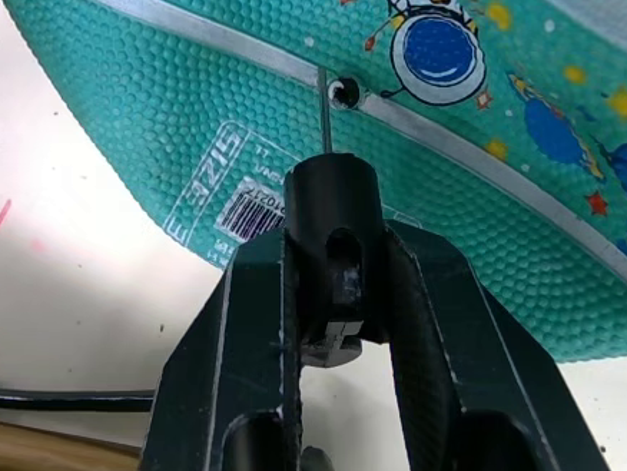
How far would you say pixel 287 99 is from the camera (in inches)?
5.22

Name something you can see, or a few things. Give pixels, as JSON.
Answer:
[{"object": "needle", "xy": [327, 120]}]

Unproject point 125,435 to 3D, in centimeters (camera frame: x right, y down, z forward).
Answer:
(-7.5, 7.9, 22.0)

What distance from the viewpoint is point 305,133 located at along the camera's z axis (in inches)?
5.31

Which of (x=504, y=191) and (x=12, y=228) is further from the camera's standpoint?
(x=12, y=228)

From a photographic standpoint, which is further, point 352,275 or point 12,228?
point 12,228

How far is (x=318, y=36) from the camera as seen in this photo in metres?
0.124

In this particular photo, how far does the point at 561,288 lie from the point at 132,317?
0.170m

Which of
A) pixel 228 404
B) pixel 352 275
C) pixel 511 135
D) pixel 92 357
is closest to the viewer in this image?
pixel 228 404

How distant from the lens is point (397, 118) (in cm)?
12.8

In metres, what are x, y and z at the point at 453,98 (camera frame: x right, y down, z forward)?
(0.029, -0.029, 0.118)

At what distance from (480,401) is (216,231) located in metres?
0.092

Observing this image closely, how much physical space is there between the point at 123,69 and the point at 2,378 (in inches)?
6.84

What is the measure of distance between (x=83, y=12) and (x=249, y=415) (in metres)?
0.105

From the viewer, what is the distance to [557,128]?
0.315ft

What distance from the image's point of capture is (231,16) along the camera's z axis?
12.4 cm

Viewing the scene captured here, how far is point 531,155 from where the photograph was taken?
10.9cm

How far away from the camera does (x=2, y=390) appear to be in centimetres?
22.9
